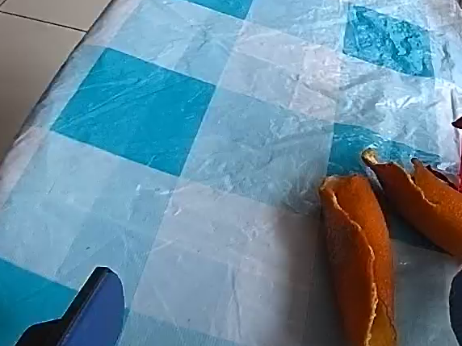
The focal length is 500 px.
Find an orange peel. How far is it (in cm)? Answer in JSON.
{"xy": [357, 239], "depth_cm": 16.0}
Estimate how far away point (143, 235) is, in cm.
16.0
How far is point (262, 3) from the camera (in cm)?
27.1
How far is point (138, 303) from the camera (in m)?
0.14
